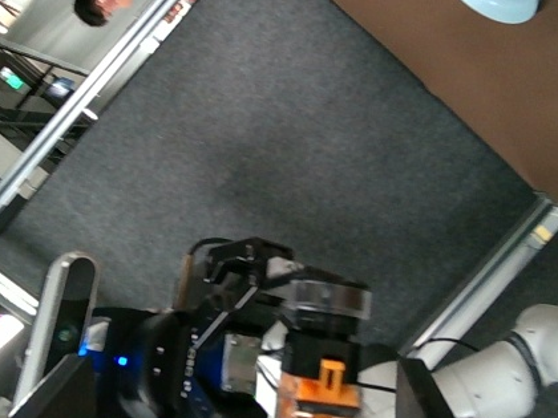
I'm wondering how far the surface at (461, 61) is from the surface at (278, 108). Measure in cm. A rough figure will do. Digits only. 53
I'm wondering how far the surface at (87, 143) is from the surface at (158, 272). Measure in cm. A rough figure will do. Digits only. 42
I'm wondering how far the surface at (364, 377) is from the surface at (242, 368). Measure in cm. A rough figure will do. Digits only. 51
Determine whether the surface at (242, 368) is positioned farther from the camera than the surface at (364, 377). no
Tell me if the surface at (87, 143) is beyond 90 centimetres from the camera. yes
How much greater is the camera distance to the surface at (278, 108) than to the surface at (477, 65) in cm? A rough figure will do. Digits only. 39
What depth would a depth sensor at the camera report for the surface at (461, 61) in cm? A rough figure will do. Digits only. 111
